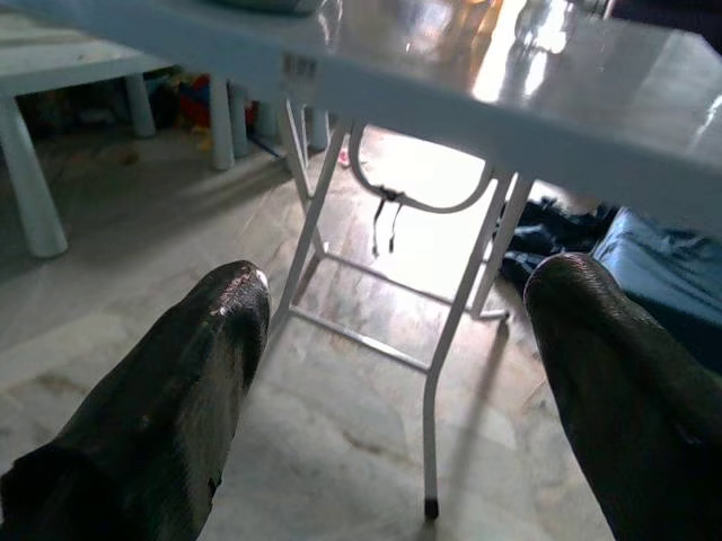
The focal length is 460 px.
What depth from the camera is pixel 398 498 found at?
840 millimetres

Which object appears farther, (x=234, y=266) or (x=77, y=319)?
(x=77, y=319)

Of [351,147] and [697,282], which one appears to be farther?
[697,282]

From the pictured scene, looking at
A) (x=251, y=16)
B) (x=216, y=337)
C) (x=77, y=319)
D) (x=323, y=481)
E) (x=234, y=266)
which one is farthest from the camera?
(x=77, y=319)

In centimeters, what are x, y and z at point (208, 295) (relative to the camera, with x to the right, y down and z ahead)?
(-2.8, 0.5, 8.2)

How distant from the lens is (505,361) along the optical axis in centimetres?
111.7

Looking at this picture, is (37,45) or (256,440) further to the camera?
(37,45)

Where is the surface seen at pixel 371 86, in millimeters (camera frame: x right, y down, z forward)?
(8, -132, 330)

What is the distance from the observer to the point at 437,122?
1.059 ft

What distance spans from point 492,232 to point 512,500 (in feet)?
1.670

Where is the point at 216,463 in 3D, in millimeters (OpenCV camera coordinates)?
(-25, 33, 77)

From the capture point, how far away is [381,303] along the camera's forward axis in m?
1.218

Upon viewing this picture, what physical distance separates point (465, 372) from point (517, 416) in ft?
0.479

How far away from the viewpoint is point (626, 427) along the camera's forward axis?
70 mm

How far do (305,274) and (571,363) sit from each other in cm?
119.5

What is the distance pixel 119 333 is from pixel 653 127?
3.493 feet

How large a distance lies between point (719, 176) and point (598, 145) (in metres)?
0.069

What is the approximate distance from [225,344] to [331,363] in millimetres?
986

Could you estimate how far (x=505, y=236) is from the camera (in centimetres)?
77.4

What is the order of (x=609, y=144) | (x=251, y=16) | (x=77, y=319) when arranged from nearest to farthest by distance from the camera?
1. (x=609, y=144)
2. (x=251, y=16)
3. (x=77, y=319)

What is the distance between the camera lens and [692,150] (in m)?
0.282

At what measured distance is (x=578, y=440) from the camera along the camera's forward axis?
8.4 centimetres

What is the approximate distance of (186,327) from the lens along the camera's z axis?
72 millimetres
